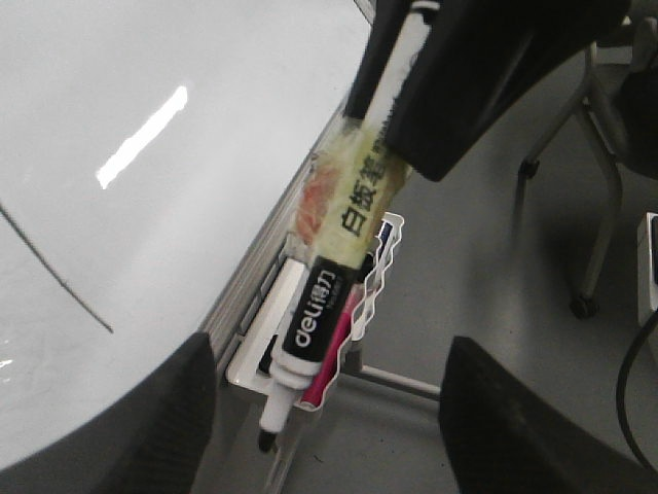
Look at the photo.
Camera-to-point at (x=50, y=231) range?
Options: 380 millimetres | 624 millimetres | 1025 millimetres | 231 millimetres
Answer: 231 millimetres
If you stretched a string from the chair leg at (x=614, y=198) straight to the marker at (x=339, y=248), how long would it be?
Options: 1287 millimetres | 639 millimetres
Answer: 1287 millimetres
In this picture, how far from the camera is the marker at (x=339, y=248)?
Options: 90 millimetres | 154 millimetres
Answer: 154 millimetres
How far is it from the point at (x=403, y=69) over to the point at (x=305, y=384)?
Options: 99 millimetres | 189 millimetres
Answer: 99 millimetres
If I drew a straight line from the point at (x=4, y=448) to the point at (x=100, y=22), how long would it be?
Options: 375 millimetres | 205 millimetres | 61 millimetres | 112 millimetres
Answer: 205 millimetres
